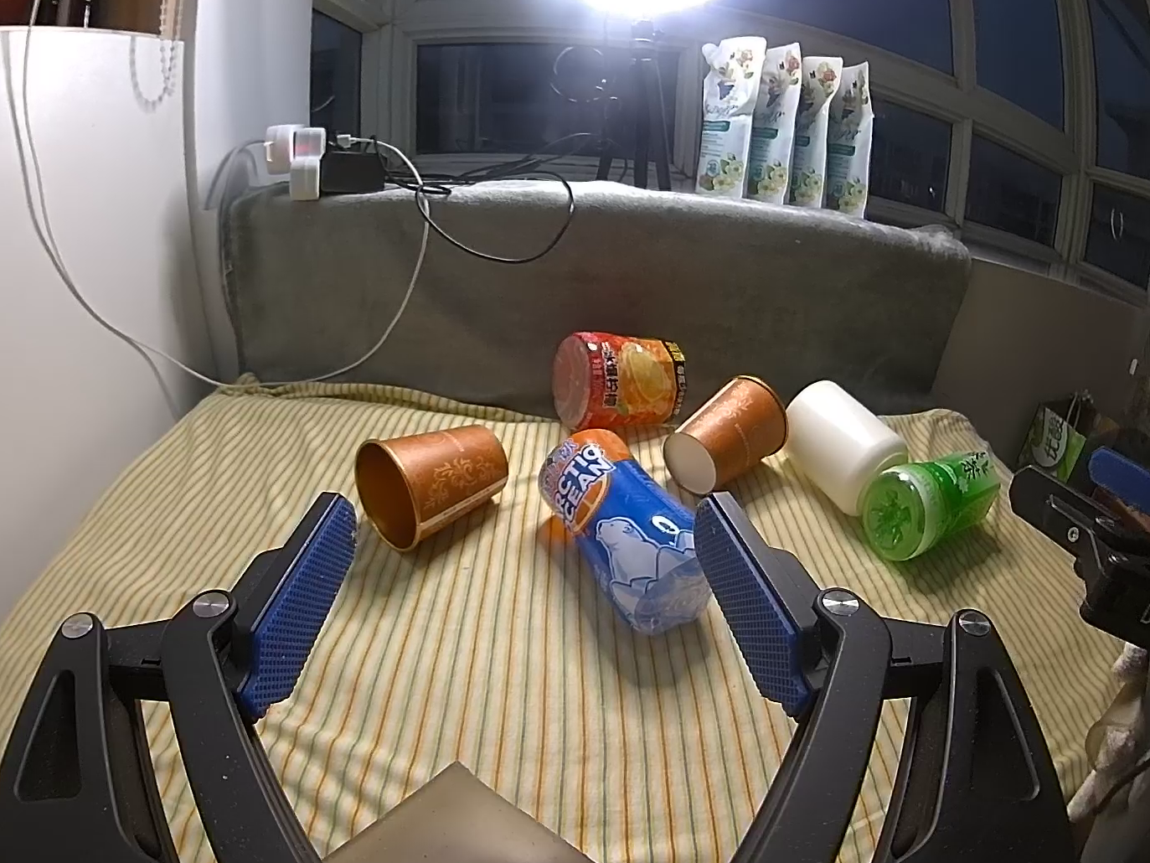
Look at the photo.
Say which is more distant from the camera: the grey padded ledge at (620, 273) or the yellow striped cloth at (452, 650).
The grey padded ledge.
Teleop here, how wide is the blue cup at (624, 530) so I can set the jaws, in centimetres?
5.8 cm
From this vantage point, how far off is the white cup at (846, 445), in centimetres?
I'd say 31.7 cm.
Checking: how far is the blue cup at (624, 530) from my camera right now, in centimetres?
Depth: 25.0 cm.
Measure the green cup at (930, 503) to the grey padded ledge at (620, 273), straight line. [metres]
About 0.328 m apart.
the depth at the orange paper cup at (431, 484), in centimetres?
The camera is 29.1 cm from the orange paper cup at (431, 484).
